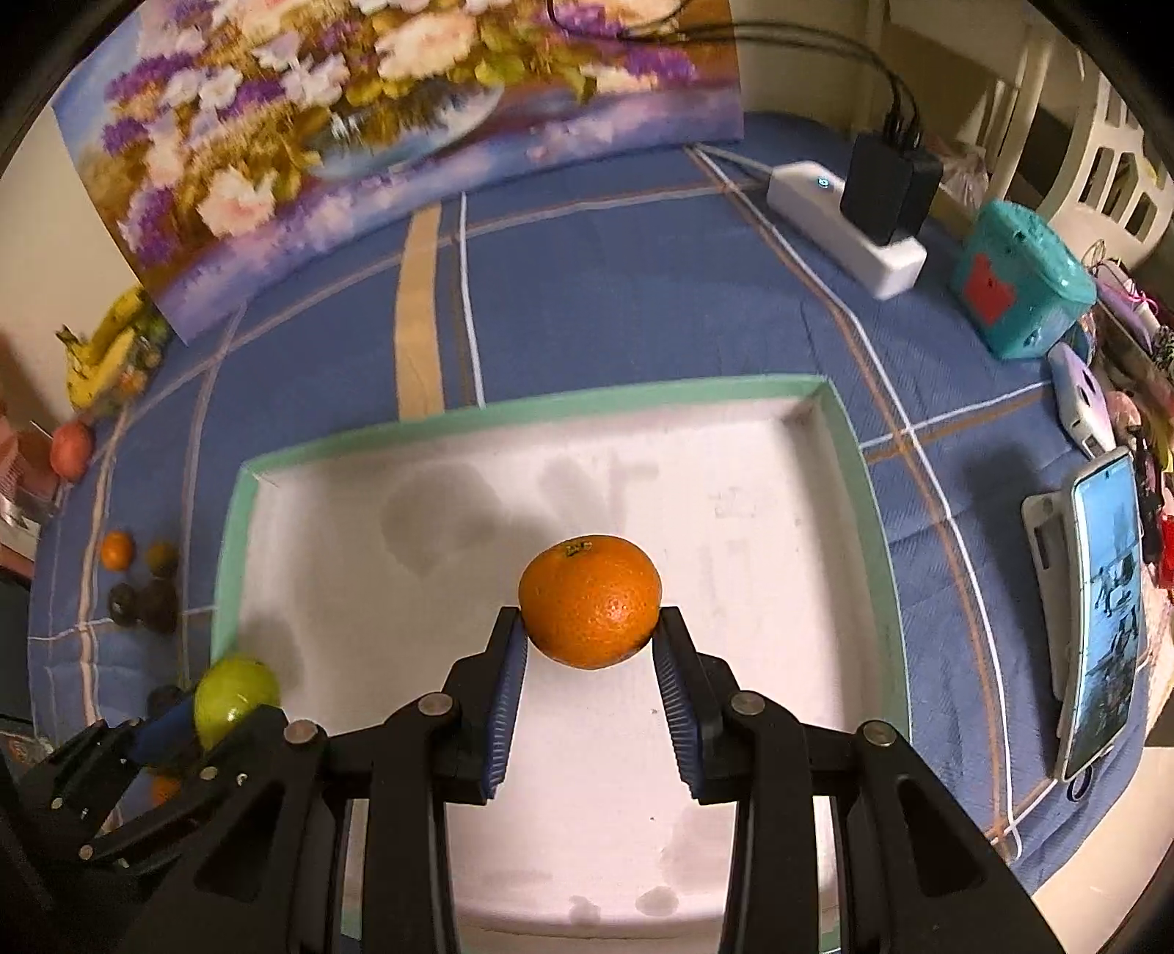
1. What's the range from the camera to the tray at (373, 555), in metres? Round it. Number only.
0.19
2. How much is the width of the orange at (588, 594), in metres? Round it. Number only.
0.03
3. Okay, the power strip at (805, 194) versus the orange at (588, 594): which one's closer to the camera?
orange
